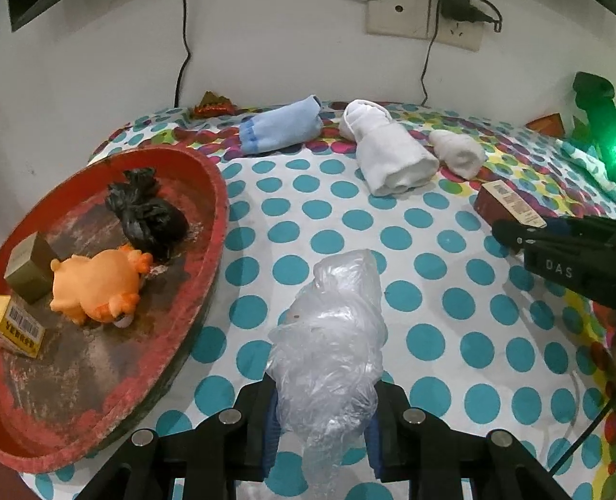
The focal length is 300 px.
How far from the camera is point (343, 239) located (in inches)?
8.51

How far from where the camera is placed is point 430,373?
0.475ft

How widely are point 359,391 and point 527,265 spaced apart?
14.2 centimetres

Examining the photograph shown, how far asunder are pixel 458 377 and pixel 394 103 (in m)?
0.391

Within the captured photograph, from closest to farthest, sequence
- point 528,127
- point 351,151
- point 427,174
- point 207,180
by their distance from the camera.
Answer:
point 207,180 → point 427,174 → point 351,151 → point 528,127

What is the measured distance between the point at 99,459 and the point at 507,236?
0.323 meters

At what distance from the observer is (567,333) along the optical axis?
14.7cm

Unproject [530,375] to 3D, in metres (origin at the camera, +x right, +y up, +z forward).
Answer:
(0.139, -0.074, 0.134)

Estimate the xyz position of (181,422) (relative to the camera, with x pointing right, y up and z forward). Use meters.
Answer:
(-0.072, -0.093, 0.132)

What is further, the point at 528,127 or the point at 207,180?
the point at 528,127

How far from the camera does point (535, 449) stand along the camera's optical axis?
0.333 ft

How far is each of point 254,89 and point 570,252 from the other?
438 millimetres

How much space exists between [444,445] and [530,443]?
0.121 meters

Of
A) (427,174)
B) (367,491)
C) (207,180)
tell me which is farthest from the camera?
(427,174)

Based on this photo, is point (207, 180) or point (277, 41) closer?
point (207, 180)

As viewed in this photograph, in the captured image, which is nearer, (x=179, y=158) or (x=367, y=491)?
(x=367, y=491)

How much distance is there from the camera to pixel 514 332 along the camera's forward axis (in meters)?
0.155

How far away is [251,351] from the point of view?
0.529 feet

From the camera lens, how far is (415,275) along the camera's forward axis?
0.628 ft

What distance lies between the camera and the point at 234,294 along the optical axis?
0.189m

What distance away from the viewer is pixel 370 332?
0.097 m

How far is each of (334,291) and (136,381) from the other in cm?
10.1

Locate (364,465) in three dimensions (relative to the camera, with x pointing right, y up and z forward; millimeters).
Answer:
(27, -105, 115)
